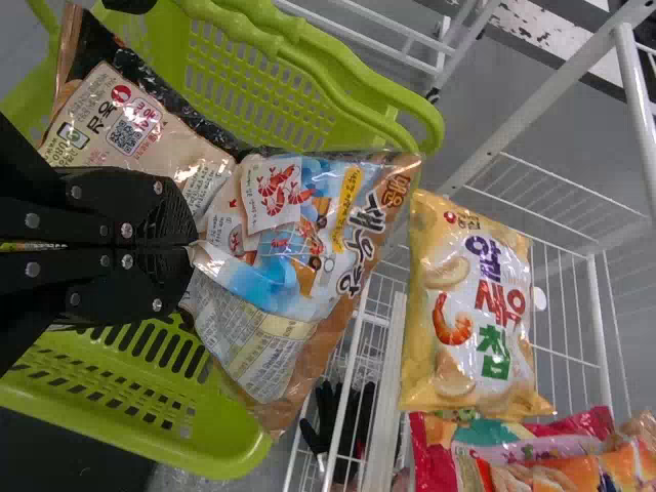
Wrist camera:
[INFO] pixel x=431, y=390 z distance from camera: 0.380 metres
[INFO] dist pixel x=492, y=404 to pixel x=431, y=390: 0.072 metres
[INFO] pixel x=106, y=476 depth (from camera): 0.605 metres
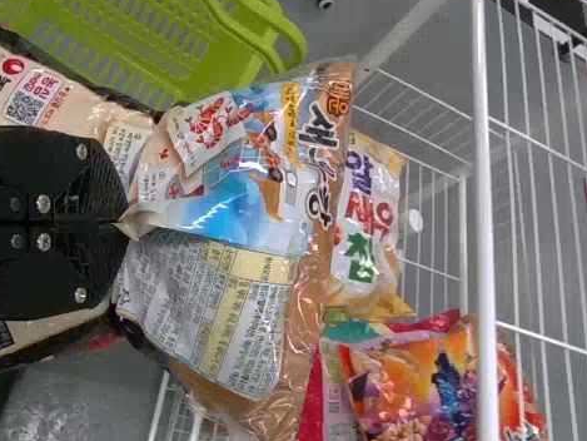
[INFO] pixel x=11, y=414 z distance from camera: 0.964 metres
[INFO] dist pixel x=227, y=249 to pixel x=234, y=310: 0.020 metres
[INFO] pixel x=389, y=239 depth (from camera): 0.576 metres
